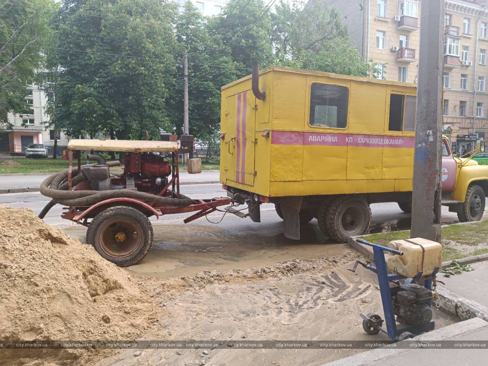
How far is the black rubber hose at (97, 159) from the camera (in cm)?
667.2
